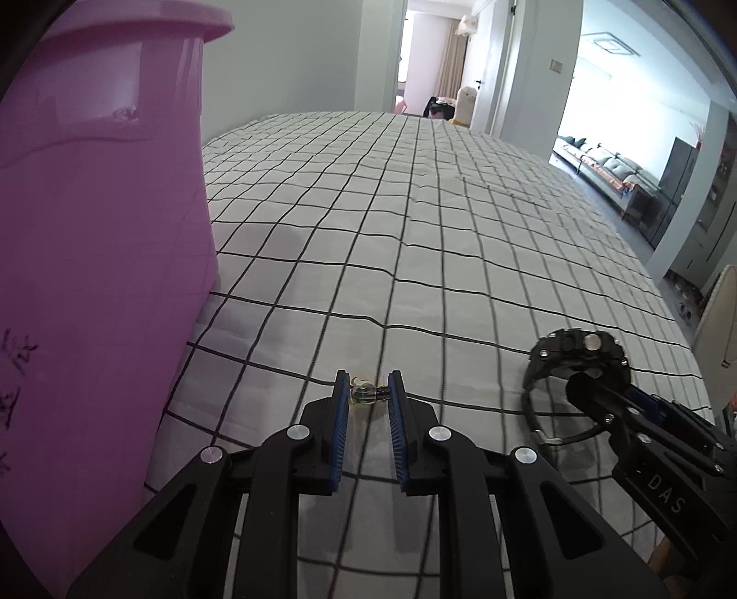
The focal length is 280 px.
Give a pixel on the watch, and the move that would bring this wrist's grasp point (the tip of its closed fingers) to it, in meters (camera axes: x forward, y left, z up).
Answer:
(576, 355), offset (-0.018, -0.104, 0.012)

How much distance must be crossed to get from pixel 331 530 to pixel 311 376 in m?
0.084

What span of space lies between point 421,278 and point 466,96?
3675 millimetres

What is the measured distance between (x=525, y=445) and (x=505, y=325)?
0.296 feet

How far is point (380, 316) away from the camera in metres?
0.186

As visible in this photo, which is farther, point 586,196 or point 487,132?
point 487,132

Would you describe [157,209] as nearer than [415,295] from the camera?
Yes

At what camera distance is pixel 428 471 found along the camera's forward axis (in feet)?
0.211

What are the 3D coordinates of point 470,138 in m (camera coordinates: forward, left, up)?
(0.626, -0.273, 0.456)

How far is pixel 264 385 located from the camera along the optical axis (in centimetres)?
14.6

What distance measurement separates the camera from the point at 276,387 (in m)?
0.146

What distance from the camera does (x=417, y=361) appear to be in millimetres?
165

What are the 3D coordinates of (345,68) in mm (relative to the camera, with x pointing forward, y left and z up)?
(1173, 133, 1364)

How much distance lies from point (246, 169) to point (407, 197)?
0.799ft

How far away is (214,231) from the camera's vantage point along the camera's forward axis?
242 mm

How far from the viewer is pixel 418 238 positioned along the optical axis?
0.830 ft

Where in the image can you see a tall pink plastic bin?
[92, 231]

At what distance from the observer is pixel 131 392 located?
0.091m

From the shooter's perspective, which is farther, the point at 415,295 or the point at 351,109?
the point at 351,109
